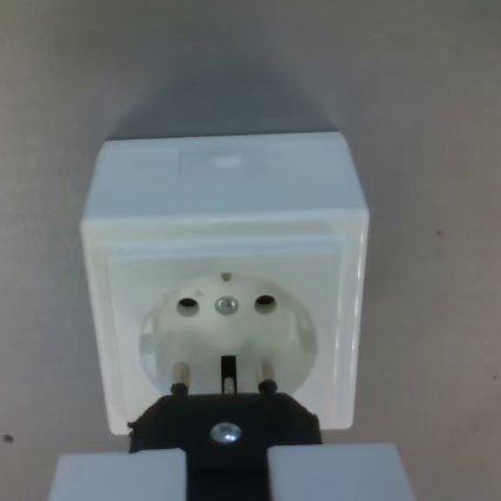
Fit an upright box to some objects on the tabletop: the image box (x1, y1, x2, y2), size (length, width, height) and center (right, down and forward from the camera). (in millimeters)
1. white wall socket: [82, 132, 369, 434], [59, 57, 50], [-6, 5, 179] mm

